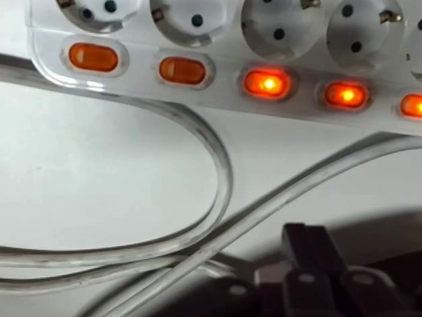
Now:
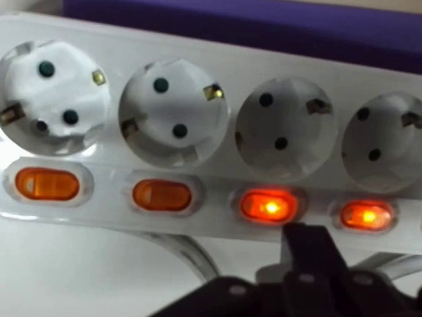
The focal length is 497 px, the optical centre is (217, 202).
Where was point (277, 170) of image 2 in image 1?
[275, 54]
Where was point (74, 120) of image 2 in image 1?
[113, 9]
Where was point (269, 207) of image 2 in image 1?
[267, 84]
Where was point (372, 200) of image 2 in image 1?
[351, 82]
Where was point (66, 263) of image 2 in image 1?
[103, 136]
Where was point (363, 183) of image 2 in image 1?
[345, 69]
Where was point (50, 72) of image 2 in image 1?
out of view
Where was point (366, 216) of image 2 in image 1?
[345, 95]
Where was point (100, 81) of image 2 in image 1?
out of view
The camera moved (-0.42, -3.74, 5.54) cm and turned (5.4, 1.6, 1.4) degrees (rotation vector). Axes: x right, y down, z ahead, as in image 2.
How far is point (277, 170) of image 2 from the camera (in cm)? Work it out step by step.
Match in image 1: (275, 54)
Lens distortion: small
Corrected for the turn = (275, 54) rotated by (-5.4, -1.6, -1.4) degrees = (257, 103)
Shift in y = 103 - 170 = -67 px
Pixels from centre = 103 - 202 = -99 px
Depth = (focal length * move down - pixels from centre * move ahead) / shift = (497 * (-3.74) - (-99) * 5.54) / (-67) = (-1858.78 - (-548.46)) / (-67) = -1310.32 / (-67) = 19.6 cm
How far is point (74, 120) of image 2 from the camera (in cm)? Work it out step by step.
Match in image 1: (113, 9)
Lens distortion: small
Corrected for the turn = (113, 9) rotated by (-5.4, -1.6, -1.4) degrees = (98, 63)
Shift in y = 63 - 120 = -57 px
Pixels from centre = 63 - 202 = -139 px
Depth = (focal length * move down - pixels from centre * move ahead) / shift = (497 * (-3.74) - (-139) * 5.54) / (-57) = (-1858.78 - (-770.06)) / (-57) = -1088.72 / (-57) = 19.1 cm
